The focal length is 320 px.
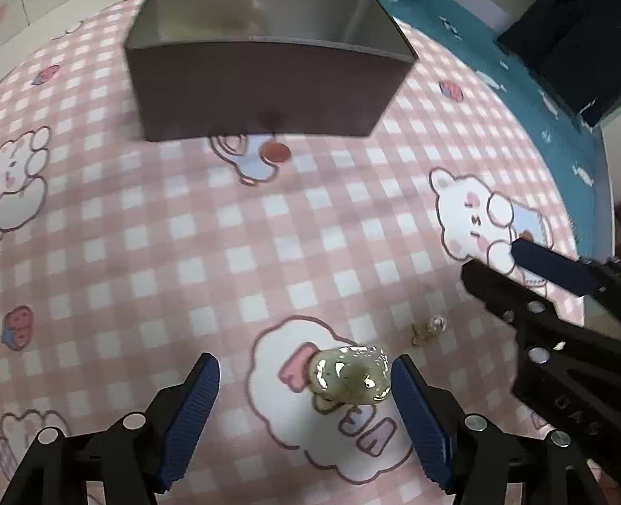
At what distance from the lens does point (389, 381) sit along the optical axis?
141mm

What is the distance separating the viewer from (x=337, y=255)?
163 millimetres

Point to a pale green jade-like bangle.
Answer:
(352, 375)

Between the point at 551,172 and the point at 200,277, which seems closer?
the point at 200,277

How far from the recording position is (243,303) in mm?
143

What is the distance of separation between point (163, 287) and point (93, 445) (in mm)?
85

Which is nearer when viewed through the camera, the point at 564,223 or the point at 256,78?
the point at 256,78

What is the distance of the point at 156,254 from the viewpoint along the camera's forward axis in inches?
5.52

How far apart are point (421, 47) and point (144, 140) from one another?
278mm

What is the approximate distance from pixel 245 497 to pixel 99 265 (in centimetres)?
13.1

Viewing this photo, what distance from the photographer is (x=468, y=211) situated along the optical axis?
19.8 cm

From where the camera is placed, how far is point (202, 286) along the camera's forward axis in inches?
5.56

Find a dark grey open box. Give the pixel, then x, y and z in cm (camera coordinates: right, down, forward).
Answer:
[268, 75], at (-1.9, -8.5, 13.4)

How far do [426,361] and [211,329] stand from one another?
11.2 centimetres

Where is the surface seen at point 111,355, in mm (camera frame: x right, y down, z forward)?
(-91, 45, 119)

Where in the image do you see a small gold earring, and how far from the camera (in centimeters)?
[429,331], 15.9 centimeters

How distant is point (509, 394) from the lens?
161mm

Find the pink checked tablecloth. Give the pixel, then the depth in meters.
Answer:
[181, 256], 0.143 meters

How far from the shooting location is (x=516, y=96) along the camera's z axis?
85.0 centimetres

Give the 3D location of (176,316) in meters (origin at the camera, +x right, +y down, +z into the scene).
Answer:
(-0.061, 0.028, 0.133)

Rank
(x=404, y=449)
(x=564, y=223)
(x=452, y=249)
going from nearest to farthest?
(x=404, y=449), (x=452, y=249), (x=564, y=223)
